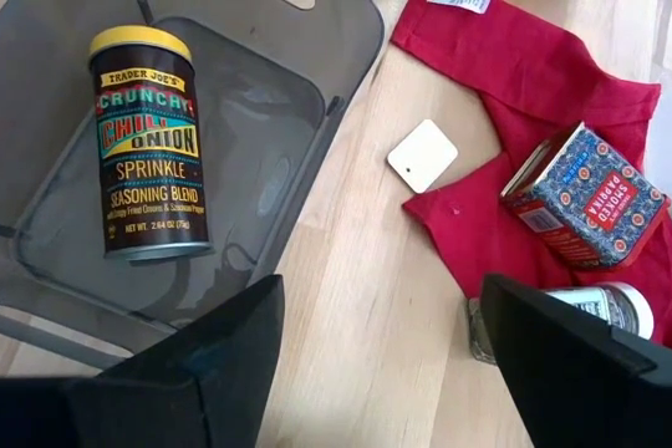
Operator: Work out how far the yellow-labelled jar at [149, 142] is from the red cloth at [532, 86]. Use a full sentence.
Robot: The segment joining the yellow-labelled jar and the red cloth has a length of 0.268 m.
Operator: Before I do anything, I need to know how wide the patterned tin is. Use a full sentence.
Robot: The breadth of the patterned tin is about 0.089 m.
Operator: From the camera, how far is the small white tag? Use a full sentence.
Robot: The z-distance from the camera to the small white tag is 0.284 m.
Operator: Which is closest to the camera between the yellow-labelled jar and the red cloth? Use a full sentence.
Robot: Out of the yellow-labelled jar and the red cloth, closest to the camera is the yellow-labelled jar.
